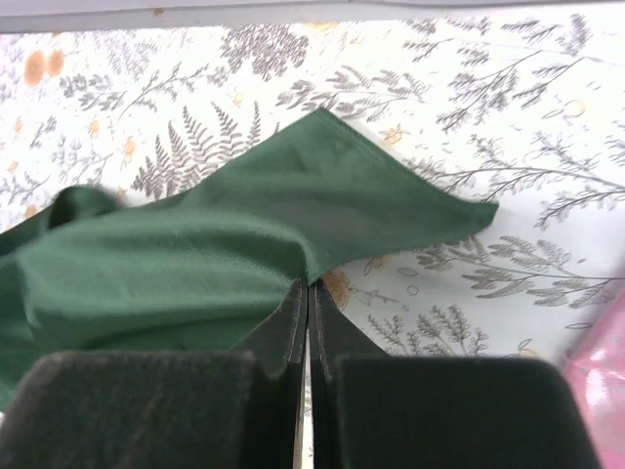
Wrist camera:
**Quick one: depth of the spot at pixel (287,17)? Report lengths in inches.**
10.9 in

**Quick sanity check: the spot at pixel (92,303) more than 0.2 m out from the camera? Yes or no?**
yes

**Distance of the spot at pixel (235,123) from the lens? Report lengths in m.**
0.295 m

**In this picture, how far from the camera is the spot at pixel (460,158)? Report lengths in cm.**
22.1 cm

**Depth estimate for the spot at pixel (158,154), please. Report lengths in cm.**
33.1 cm

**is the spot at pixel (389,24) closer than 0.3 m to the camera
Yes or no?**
yes

